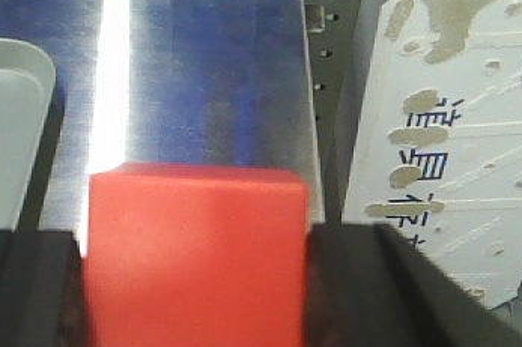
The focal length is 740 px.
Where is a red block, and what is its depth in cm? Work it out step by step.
Location: (196, 247)
Edge pixels: (84, 282), (303, 291)
Apparent size = √((303 − 84)² + (291 − 282)²) = 219 px
True size ≈ 3.2 cm
Distance from the camera = focal length × true size ÷ apparent size = 740 × 3.2 ÷ 219 = 10.8 cm
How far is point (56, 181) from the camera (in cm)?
37.0
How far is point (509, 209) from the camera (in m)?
1.05
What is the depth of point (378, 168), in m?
0.99
